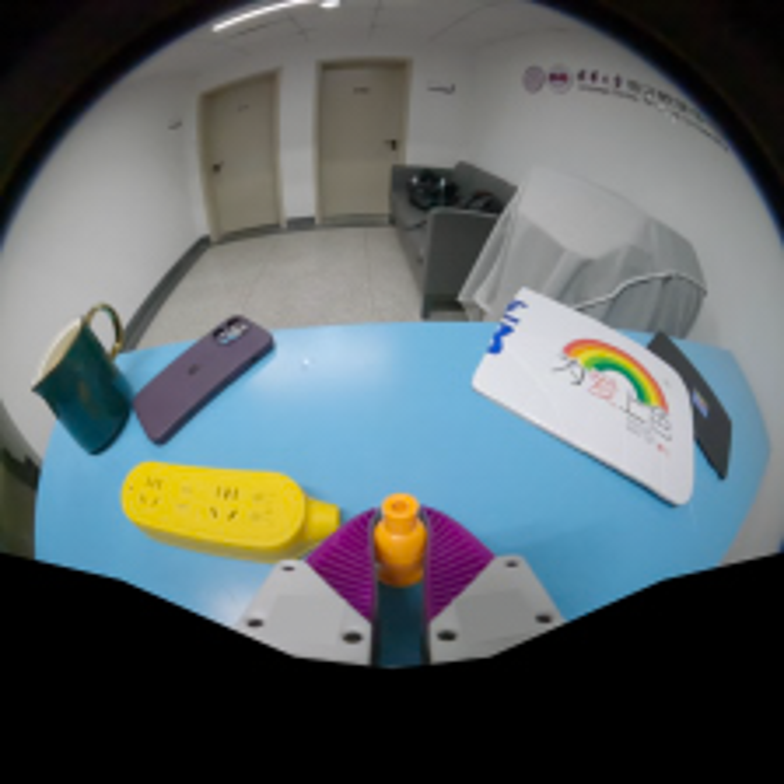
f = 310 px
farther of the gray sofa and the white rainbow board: the gray sofa
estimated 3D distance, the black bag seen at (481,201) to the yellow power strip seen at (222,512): 2161mm
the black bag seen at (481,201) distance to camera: 1699mm
